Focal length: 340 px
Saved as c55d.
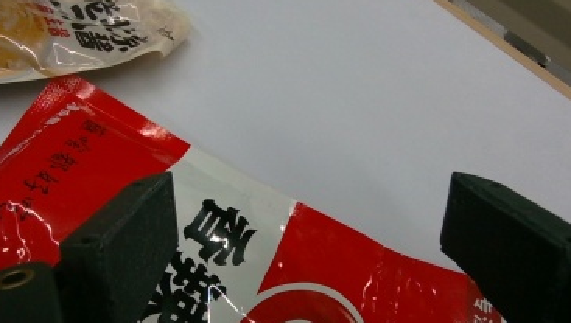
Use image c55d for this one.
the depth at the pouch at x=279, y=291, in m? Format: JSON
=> {"value_m": 0.134}
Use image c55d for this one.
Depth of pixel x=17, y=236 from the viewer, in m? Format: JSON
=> {"value_m": 0.102}
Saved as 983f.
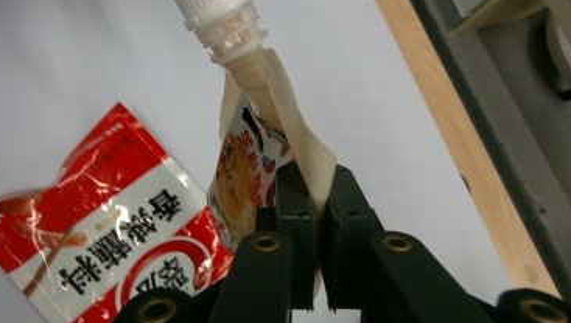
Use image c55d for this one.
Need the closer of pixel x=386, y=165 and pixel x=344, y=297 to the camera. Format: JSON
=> {"value": "pixel x=344, y=297"}
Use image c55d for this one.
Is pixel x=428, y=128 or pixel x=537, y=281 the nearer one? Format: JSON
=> {"value": "pixel x=537, y=281"}
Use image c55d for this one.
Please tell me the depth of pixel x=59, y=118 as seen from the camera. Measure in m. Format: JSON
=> {"value_m": 0.137}
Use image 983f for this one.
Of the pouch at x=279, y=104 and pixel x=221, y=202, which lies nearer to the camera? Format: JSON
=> {"value": "pouch at x=279, y=104"}
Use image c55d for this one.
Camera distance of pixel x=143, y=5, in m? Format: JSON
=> {"value_m": 0.206}
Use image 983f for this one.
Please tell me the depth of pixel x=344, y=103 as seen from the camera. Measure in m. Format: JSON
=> {"value_m": 0.411}
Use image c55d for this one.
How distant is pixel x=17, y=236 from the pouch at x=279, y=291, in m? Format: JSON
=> {"value_m": 0.091}
